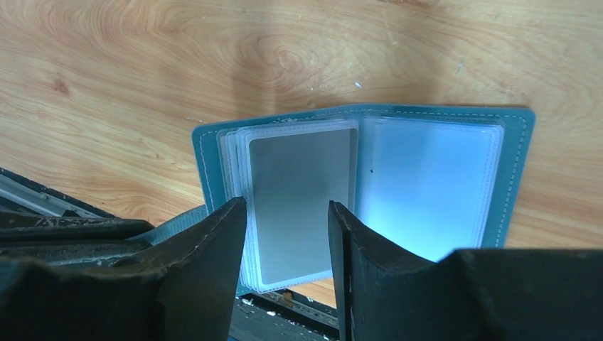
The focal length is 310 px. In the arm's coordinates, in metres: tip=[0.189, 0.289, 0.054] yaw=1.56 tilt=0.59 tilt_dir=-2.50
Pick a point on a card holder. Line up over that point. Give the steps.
Card holder: pixel (419, 165)
Spot straight below the gripper: (294, 197)
Error right in the picture ≈ 0.058 m
Error up in the picture ≈ 0.018 m
Picture right, in the arm's axes = (cos(yaw), sin(yaw)) = (cos(1.56), sin(1.56)) = (0.011, 1.000)
Picture up, in the arm's axes = (-sin(yaw), cos(yaw)) = (-1.000, 0.011)
Move = error right × picture right + error up × picture up = 0.058 × (0.011, 1.000) + 0.018 × (-1.000, 0.011) = (-0.017, 0.058) m
New position = tip + move = (0.189, 0.289) + (-0.017, 0.058) = (0.172, 0.347) m
Length of the move = √((-0.017)² + 0.058²) = 0.060 m
Already lined up (within 0.02 m)? 0.060 ≥ 0.02, so no
